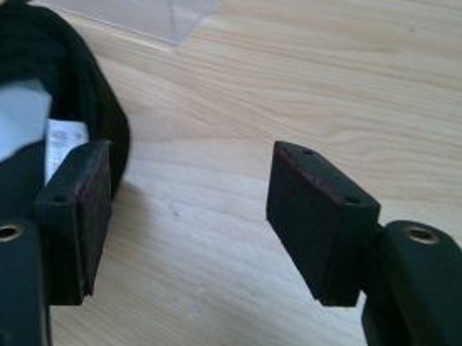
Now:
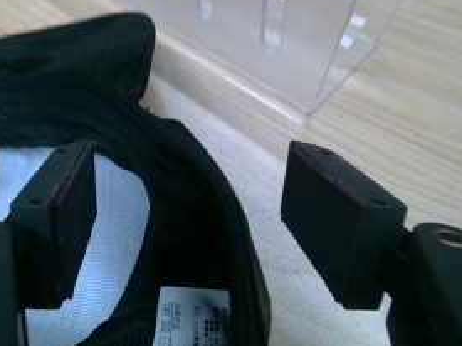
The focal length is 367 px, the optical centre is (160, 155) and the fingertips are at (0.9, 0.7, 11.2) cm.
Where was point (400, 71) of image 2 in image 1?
[240, 9]
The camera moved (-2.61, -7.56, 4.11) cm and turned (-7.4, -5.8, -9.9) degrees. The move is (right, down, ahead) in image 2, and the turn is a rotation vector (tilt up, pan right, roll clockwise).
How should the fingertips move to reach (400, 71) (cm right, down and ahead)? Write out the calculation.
Match in image 1: (240, 9)
Lens distortion: small
With the camera's turn undone = (240, 9) rotated by (7.4, 5.8, 9.9) degrees = (317, -34)
Disparity in y = -34 - 71 = -105 px
Pixels from centre = -34 - 155 = -189 px
Depth = (focal length * move down - pixels from centre * move ahead) / disparity = (367 * (-7.56) - (-189) * 4.11) / (-105) = (-2774.52 - (-776.79)) / (-105) = -1997.73 / (-105) = 19.0 cm
Right of the camera ~ 12.6 cm
Down from the camera ~ -4.4 cm
Offset = (right, down, depth) - fingertips = (12.6, -4.4, 19.0) - (0.9, 0.7, 11.2) = (11.7, -5.1, 7.8) cm
Would closing now pinch that exact spot? no
